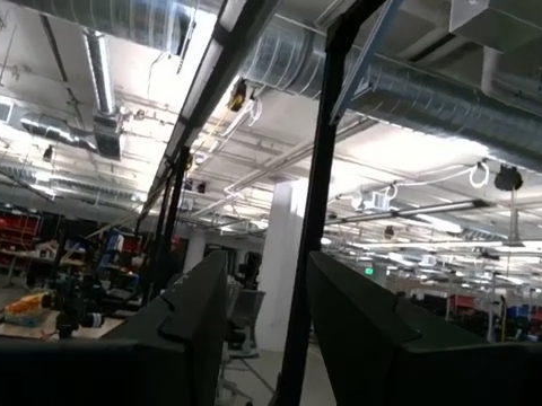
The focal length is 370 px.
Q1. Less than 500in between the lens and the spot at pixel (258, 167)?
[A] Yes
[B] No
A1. [A]

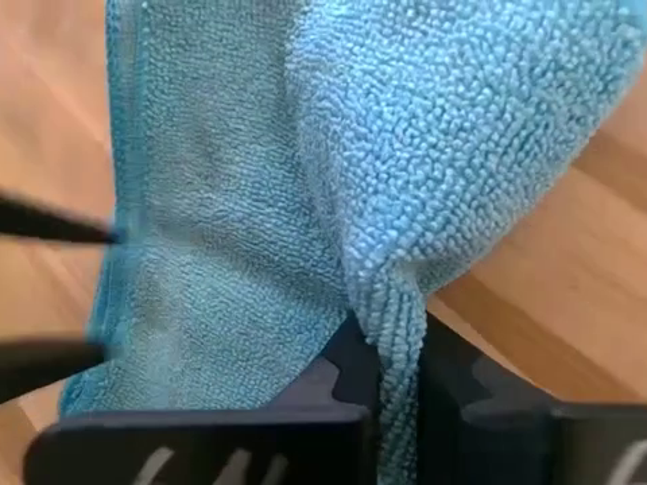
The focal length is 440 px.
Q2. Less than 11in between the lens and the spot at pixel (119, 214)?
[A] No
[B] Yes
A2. [B]

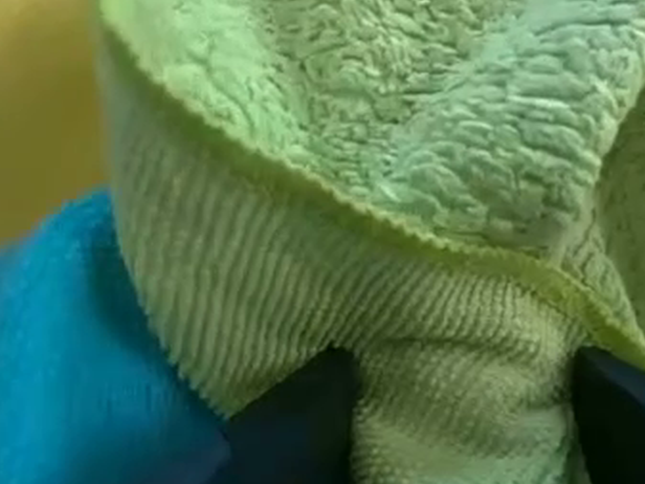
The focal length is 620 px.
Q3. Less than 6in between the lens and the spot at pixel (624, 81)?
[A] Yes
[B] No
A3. [A]

